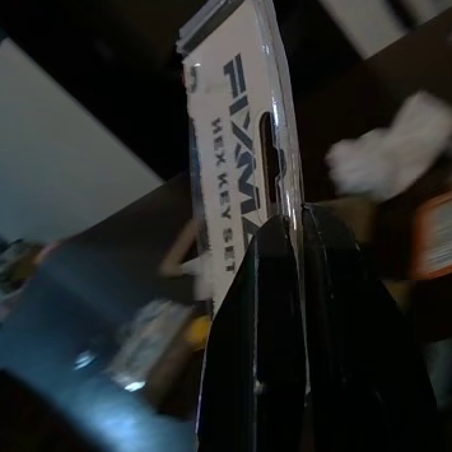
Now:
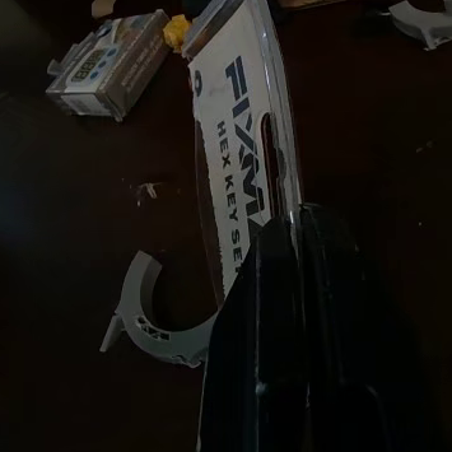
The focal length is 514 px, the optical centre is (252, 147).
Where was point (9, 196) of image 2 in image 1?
[81, 446]
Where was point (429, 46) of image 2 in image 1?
hidden
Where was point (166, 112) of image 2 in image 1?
[191, 391]
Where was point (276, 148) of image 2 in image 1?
on the gripper
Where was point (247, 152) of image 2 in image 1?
moved
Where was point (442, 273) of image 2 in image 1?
out of view
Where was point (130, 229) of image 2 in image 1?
out of view
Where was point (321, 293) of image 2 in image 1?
on the gripper
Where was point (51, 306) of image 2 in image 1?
out of view
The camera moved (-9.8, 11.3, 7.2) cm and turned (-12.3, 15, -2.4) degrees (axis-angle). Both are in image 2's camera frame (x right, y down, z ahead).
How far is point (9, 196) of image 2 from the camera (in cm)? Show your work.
Same point in image 1: (81, 446)
Lens distortion: small
With the camera's turn undone = (81, 446) rotated by (12.3, -15, 2.4) degrees = (-71, 330)
Disparity in y = 330 - 196 = 134 px
Pixels from centre = 330 - 147 = 183 px
Depth = (focal length * move down - pixels from centre * move ahead) / disparity = (514 * 11.3 - 183 * 7.2) / 134 = (5808.2 - 1317.6) / 134 = 4490.6 / 134 = 33.5 cm
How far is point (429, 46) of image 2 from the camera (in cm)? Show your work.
Same point in image 1: hidden, so can't triangulate
Estimated depth ~ 22.6 cm
